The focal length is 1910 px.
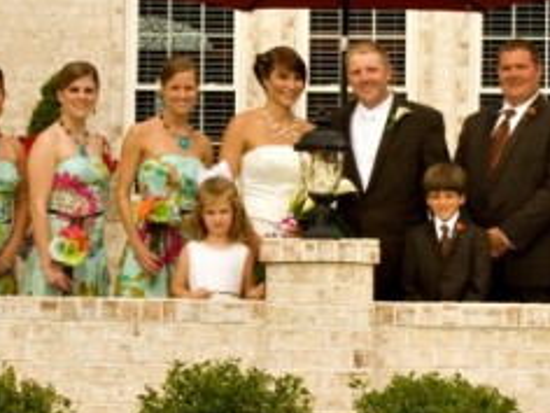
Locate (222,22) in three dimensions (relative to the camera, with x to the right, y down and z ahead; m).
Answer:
(-0.50, -1.75, 18.15)

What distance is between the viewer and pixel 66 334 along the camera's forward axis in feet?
29.8

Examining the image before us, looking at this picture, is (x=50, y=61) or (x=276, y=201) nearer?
(x=276, y=201)

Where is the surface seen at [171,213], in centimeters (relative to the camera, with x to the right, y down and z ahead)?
(-54, 4, 1001)

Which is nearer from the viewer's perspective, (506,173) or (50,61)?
(506,173)

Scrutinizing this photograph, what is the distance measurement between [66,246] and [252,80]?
27.4 feet

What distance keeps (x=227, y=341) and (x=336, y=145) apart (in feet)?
3.47

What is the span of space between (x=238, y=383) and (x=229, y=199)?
1440mm

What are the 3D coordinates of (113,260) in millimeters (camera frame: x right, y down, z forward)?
(-1457, 482, 17166)

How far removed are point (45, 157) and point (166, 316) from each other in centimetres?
134

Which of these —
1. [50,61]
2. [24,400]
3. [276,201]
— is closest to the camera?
[24,400]

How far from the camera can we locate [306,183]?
30.0 feet

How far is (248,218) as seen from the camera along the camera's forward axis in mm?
9902

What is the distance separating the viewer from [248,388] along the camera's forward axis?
8.34 m

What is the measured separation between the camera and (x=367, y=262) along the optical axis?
878cm

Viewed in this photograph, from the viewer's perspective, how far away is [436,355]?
8.90 metres

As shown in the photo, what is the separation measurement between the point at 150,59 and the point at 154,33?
0.25 m

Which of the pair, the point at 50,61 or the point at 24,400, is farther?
the point at 50,61

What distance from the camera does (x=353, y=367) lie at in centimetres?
883

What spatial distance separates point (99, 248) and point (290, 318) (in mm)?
1714

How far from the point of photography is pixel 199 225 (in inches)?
380

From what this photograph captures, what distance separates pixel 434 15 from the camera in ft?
58.8

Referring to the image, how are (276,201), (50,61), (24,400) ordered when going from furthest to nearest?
(50,61) → (276,201) → (24,400)
